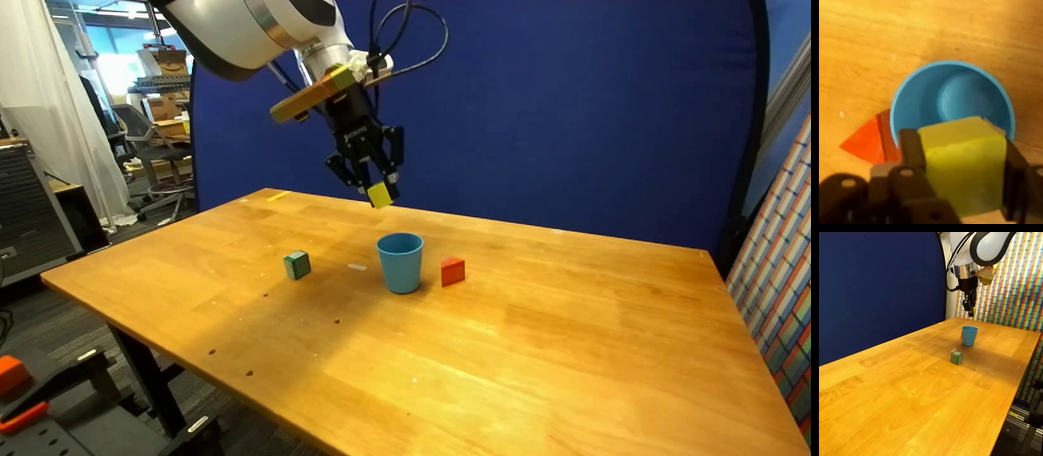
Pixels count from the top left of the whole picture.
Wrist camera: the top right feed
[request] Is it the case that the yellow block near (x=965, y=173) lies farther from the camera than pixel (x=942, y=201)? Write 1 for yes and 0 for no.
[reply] 1
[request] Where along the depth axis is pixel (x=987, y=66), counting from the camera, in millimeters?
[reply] 320
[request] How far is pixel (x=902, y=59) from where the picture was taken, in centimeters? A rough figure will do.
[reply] 34
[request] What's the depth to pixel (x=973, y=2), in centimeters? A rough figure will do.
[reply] 32
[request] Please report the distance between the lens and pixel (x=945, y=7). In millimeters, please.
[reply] 322
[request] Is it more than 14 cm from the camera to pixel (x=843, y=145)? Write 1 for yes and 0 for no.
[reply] 1
